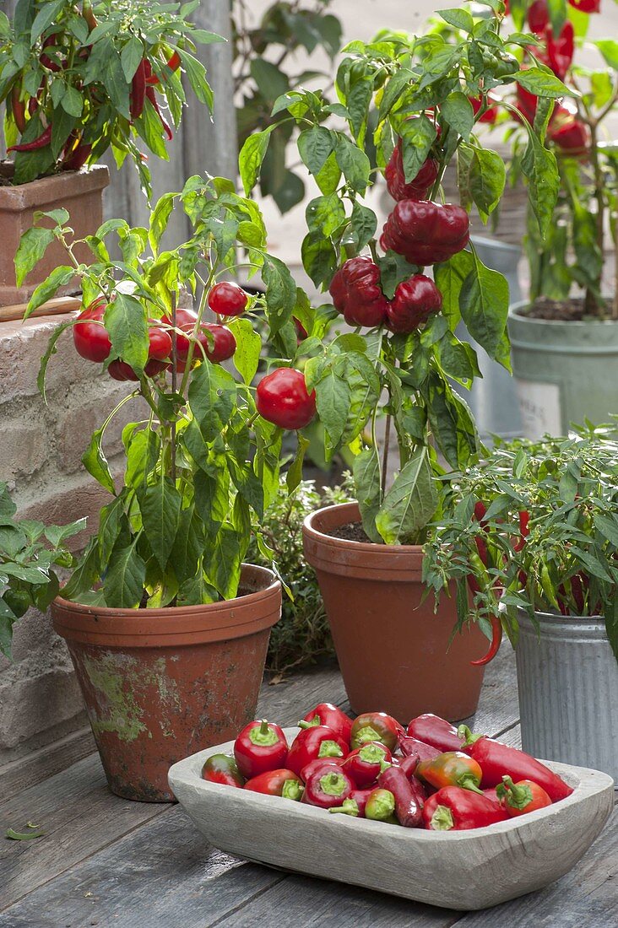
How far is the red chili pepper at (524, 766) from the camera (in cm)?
258.1
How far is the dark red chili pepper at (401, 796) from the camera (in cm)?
253.5
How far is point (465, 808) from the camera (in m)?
2.520
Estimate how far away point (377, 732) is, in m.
2.657
